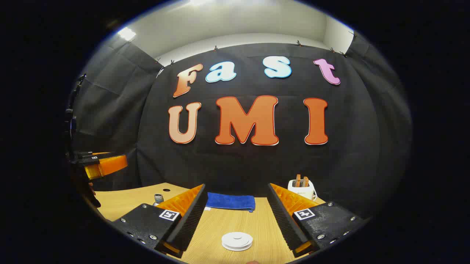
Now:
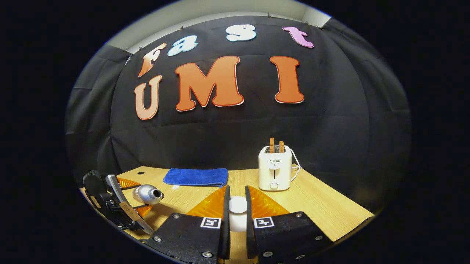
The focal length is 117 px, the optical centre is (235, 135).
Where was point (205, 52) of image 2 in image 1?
[245, 86]
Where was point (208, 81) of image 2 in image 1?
[248, 120]
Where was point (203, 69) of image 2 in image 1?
[243, 105]
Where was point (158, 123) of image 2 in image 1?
[193, 149]
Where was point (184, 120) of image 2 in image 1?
[220, 150]
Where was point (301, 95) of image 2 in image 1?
[326, 137]
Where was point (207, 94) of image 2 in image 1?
[246, 132]
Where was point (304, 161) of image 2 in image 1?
[320, 191]
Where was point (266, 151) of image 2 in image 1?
[292, 184]
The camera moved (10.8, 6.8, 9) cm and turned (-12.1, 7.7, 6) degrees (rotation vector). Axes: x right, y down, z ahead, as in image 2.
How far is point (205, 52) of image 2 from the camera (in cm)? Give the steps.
Same point in image 1: (245, 86)
Lens distortion: too large to triangulate
Estimated depth ≈ 50.3 cm
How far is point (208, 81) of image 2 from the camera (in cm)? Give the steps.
Same point in image 1: (248, 120)
Lens distortion: too large to triangulate
Estimated depth ≈ 53.2 cm
